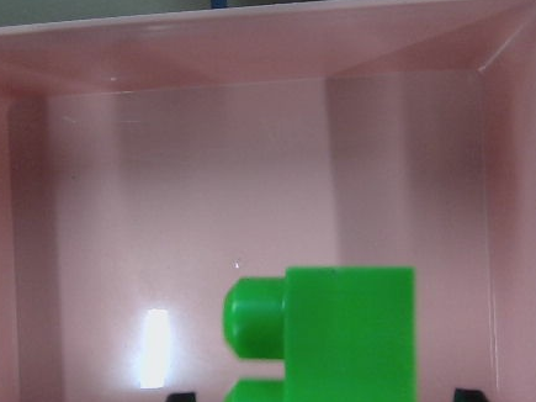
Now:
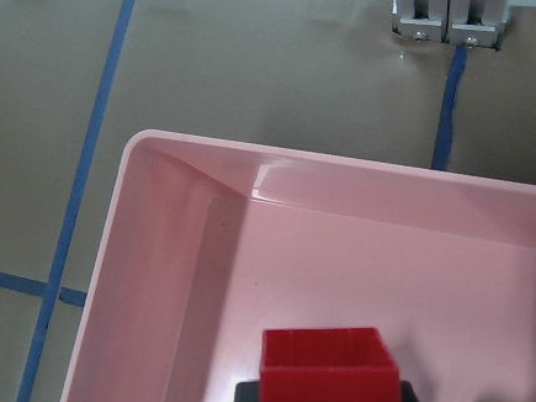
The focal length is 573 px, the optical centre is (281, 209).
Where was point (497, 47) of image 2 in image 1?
out of view
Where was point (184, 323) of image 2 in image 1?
[17, 234]
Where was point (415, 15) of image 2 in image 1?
out of view
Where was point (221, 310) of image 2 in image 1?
[49, 212]
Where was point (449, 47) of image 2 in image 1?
out of view
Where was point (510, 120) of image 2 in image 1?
out of view
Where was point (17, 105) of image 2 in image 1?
out of view
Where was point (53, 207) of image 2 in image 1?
out of view
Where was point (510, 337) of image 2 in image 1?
[315, 163]
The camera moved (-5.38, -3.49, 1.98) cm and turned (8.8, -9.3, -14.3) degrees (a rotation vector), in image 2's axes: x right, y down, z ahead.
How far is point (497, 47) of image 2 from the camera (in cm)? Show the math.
In image 1: out of view, so can't triangulate
Depth ≈ 36.1 cm
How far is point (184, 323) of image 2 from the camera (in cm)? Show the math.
In image 1: (17, 234)
Lens distortion: small
Corrected for the turn = (17, 234) rotated by (-8.8, 9.3, 14.3) degrees = (111, 266)
Shift in x = 111 - 184 = -73 px
Pixels from centre = 111 - 281 = -170 px
Depth = (focal length × move right - pixels from centre × move ahead) / shift = (573 × (-5.38) - (-170) × 1.98) / (-73) = (-3082.74 - (-336.6)) / (-73) = -2746.14 / (-73) = 37.6 cm
